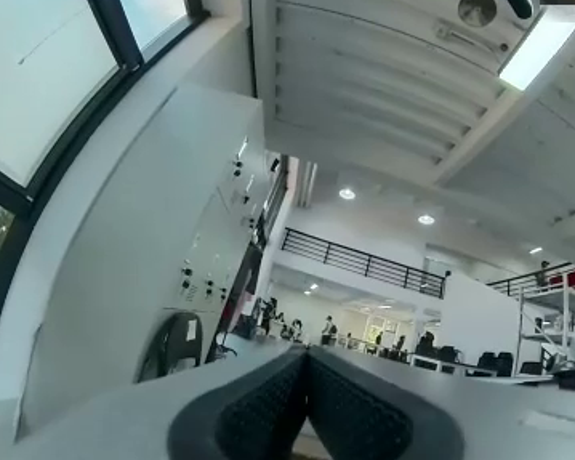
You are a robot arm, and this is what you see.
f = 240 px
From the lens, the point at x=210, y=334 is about 134 centimeters away.
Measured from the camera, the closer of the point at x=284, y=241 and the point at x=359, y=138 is the point at x=359, y=138.
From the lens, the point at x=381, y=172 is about 221 centimeters away.
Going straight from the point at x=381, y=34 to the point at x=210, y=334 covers 221 centimeters.
